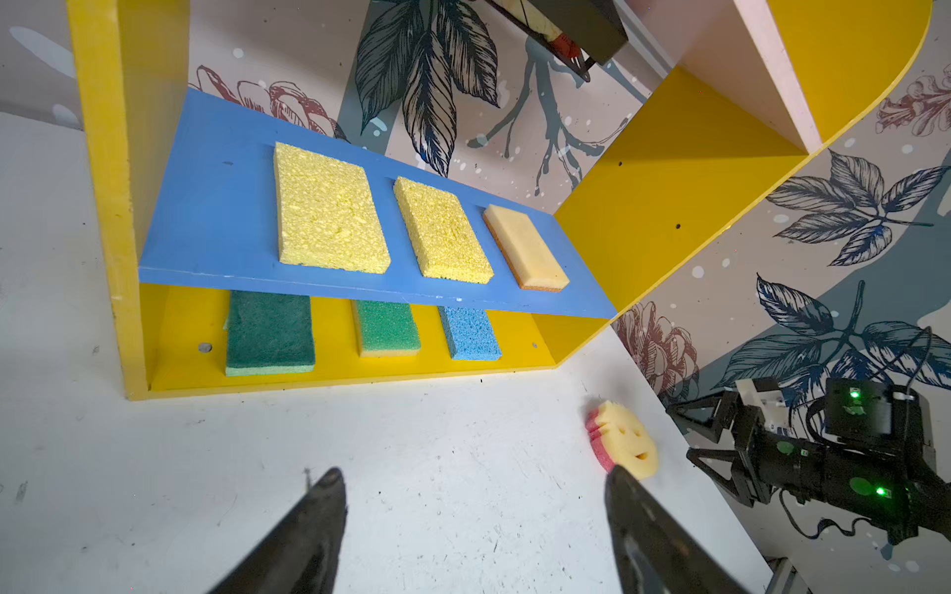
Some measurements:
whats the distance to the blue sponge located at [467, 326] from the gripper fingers The blue sponge located at [467, 326] is 37.2 cm away.
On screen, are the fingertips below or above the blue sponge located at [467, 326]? The fingertips appear below the blue sponge located at [467, 326] in the photo.
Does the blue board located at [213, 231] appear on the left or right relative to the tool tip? Left for the blue board located at [213, 231].
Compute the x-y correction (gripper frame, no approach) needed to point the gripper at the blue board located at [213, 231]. The sideways and vertical offset from the gripper's axis to the blue board located at [213, 231] is 16.8 cm to the left and 2.2 cm up.
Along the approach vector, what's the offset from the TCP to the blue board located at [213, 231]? It's 14.6 cm.
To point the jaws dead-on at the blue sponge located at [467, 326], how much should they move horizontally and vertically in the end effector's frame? To center the blue sponge located at [467, 326] on the tool axis, the gripper moves 0.8 cm to the left and 16.5 cm down.
